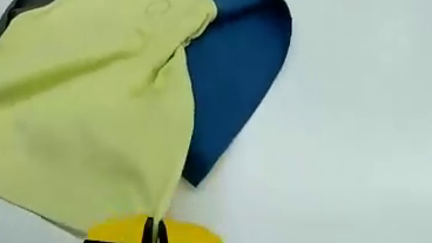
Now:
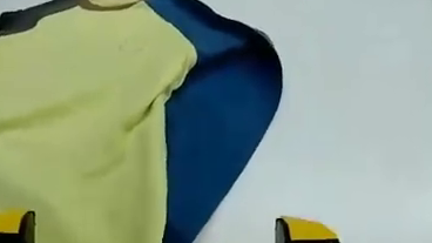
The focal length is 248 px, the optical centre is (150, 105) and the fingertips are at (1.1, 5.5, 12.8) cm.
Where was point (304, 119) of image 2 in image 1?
[313, 63]
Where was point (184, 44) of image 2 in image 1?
out of view
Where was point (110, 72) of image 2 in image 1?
[136, 30]
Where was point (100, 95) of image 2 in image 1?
[125, 50]
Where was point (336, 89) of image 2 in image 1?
[341, 37]
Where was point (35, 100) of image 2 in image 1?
[68, 64]
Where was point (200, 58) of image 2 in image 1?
[219, 10]
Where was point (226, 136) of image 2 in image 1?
[243, 75]
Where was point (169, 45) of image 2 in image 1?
[189, 1]
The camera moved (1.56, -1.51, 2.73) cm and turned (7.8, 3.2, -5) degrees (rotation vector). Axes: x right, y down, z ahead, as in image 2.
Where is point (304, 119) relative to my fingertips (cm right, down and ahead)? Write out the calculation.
Match in image 1: (313, 63)
Lens distortion: too large to triangulate
Depth ≈ 19.9 cm
Right of the camera ≈ 14.4 cm
Down from the camera ≈ 1.3 cm
Offset = (right, down, depth) − fingertips = (14.4, 1.3, 19.9) − (1.1, 5.5, 12.8) = (13.3, -4.2, 7.1) cm
Is that point where the fingertips would close? no
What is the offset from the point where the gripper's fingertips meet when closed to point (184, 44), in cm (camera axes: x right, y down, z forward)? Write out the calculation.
Match in image 1: out of view, so can't triangulate
Depth ≈ 26.1 cm
Right of the camera ≈ 3.8 cm
Down from the camera ≈ -6.7 cm
Offset = (right, down, depth) − fingertips = (3.8, -6.7, 26.1) − (1.1, 5.5, 12.8) = (2.7, -12.2, 13.3) cm
Is that point where the fingertips would close? no
